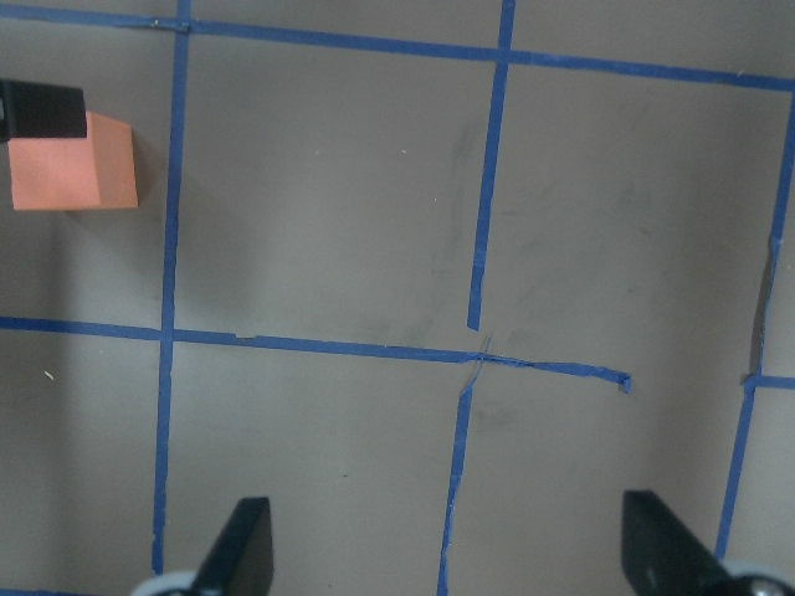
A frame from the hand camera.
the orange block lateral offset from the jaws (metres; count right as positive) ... -0.242
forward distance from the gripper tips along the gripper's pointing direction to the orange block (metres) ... 0.235
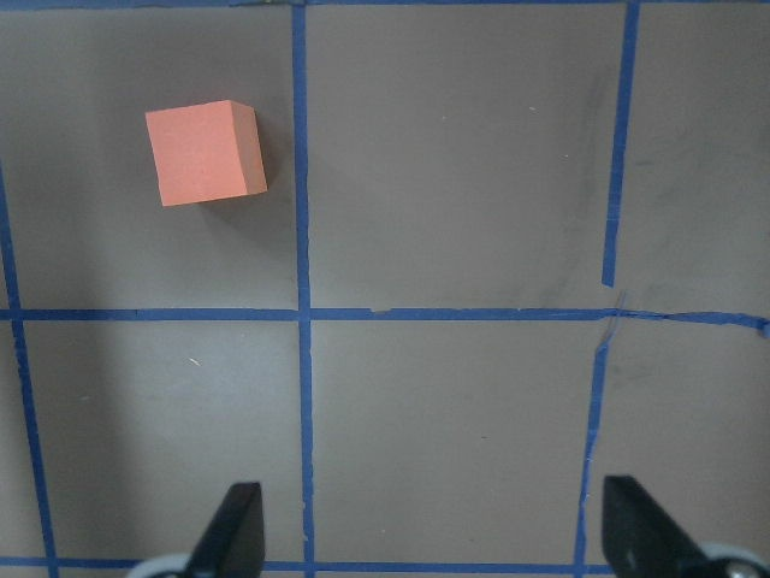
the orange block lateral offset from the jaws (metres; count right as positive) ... -0.133
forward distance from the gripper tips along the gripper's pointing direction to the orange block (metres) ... 0.223
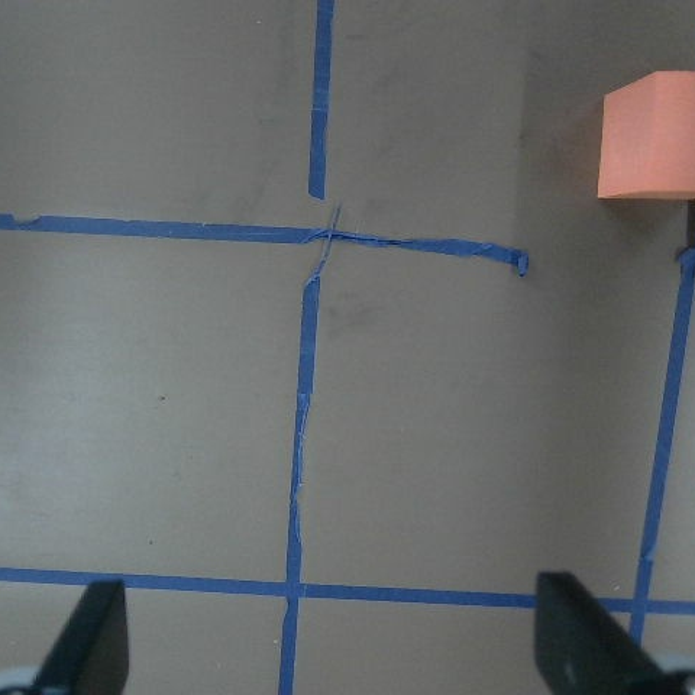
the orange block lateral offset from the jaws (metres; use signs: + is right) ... 0.194
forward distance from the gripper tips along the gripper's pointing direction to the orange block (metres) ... 0.211
